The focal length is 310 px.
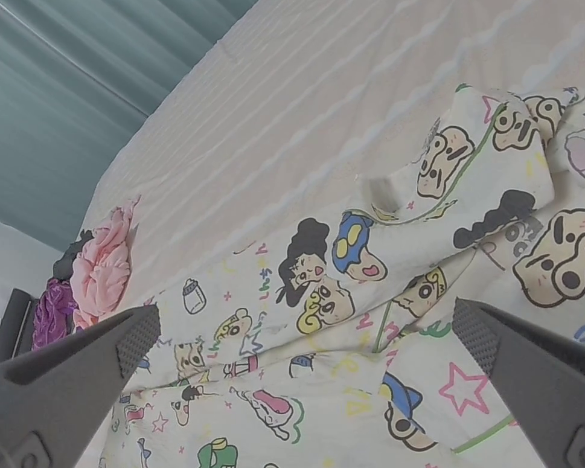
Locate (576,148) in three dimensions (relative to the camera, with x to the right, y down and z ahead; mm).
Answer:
(176, -42, 146)

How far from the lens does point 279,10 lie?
26.72 inches

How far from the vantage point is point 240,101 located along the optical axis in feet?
1.838

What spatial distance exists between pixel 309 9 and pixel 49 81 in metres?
1.617

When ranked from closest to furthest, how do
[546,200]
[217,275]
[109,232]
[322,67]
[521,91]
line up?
1. [546,200]
2. [521,91]
3. [217,275]
4. [322,67]
5. [109,232]

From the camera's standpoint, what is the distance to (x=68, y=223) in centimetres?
214.9

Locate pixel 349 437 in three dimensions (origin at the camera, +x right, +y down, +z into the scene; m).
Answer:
(0.034, 0.128, 0.185)

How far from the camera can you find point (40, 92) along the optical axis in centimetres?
134.2

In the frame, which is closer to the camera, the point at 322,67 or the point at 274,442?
the point at 274,442

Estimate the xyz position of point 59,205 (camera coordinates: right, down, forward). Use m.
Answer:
(-1.712, -0.123, 1.996)

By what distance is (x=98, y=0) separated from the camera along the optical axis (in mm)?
1062

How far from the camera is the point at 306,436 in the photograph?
0.657ft

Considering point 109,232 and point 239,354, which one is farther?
point 109,232

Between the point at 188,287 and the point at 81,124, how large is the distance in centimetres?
181.1

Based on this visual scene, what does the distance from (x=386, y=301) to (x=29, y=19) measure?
1.927 metres

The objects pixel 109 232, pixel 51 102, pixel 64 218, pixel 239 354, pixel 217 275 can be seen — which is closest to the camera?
pixel 239 354

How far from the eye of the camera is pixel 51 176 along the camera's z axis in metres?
1.795

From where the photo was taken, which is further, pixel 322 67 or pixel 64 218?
pixel 64 218

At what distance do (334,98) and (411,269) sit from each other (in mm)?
248

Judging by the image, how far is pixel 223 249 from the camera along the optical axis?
37.9 cm

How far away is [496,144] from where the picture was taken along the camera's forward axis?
150 mm

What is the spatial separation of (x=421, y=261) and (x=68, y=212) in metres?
2.578

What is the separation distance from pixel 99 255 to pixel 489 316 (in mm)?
706
